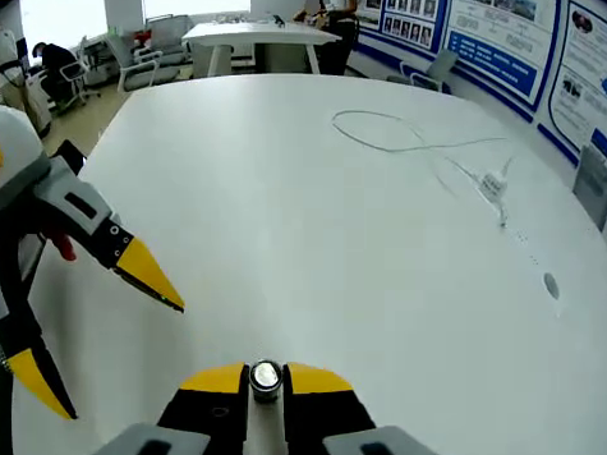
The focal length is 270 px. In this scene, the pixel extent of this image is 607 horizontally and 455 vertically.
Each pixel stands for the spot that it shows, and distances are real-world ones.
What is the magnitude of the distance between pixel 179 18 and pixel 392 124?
3.179 m

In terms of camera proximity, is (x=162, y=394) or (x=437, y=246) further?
(x=437, y=246)

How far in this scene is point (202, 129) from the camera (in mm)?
367

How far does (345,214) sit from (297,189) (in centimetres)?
5.9

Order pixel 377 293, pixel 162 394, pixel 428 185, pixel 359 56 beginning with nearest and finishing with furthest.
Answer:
pixel 162 394
pixel 377 293
pixel 428 185
pixel 359 56

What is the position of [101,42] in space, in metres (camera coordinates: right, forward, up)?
(-2.837, 2.421, 2.843)

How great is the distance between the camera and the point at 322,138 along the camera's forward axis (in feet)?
1.247

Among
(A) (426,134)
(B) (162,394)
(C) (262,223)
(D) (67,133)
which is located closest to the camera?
(B) (162,394)

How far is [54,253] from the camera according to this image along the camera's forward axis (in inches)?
7.29

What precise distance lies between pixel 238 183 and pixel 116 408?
245 mm

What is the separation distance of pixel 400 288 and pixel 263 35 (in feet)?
6.613

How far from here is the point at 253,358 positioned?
0.534ft

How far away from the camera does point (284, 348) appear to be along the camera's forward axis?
171 millimetres

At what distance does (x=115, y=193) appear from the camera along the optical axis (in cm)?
25.4

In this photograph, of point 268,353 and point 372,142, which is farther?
point 372,142

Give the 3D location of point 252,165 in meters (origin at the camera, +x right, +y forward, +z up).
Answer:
(-0.060, 0.312, 0.074)

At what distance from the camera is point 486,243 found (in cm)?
27.5

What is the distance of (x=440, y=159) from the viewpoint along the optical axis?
39.8 centimetres

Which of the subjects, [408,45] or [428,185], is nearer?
[428,185]

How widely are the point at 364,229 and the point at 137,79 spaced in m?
2.360

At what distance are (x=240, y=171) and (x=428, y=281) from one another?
23.1 cm

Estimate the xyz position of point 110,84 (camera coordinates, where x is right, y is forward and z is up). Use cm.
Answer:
(-300.6, 306.9, 239.0)

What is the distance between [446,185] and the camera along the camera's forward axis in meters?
0.343
